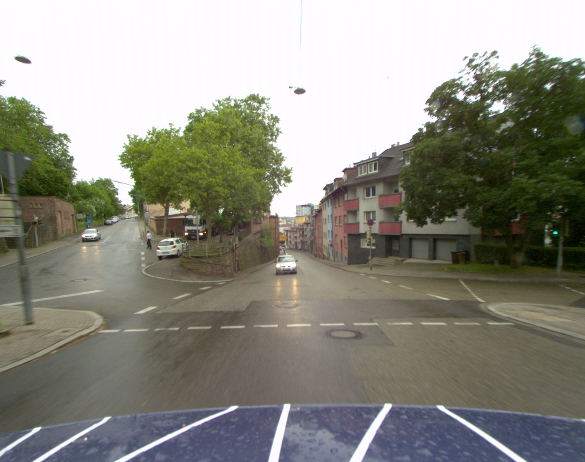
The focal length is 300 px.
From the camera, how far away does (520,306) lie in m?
10.1

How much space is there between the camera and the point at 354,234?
34.9 metres

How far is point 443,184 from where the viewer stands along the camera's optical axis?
16.6 metres

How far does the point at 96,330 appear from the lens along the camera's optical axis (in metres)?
6.61

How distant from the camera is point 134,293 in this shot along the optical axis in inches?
498

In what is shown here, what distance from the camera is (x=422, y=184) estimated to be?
18224 mm

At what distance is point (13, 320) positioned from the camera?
7826 millimetres

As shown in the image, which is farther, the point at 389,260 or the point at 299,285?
the point at 389,260

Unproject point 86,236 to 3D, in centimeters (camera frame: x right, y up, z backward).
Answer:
(-2519, -75, -3626)

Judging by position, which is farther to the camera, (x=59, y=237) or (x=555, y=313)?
(x=59, y=237)

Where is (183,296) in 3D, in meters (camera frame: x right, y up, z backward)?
(-4.34, -2.64, -11.66)

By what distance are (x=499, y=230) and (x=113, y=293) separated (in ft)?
63.7

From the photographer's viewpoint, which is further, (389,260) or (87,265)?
(389,260)

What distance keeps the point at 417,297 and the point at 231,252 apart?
1939 cm

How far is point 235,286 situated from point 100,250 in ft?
61.7

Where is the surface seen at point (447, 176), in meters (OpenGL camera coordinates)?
(8.33, 2.89, -16.54)

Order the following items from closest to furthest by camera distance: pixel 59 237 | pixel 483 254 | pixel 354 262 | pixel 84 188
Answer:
pixel 483 254 → pixel 354 262 → pixel 59 237 → pixel 84 188

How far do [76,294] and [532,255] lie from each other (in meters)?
25.2

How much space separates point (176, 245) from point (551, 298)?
893 inches

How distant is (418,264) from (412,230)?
10.7 feet

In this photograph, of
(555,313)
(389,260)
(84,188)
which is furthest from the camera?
(84,188)

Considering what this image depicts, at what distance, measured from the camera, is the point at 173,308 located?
9266mm

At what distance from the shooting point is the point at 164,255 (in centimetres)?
2294
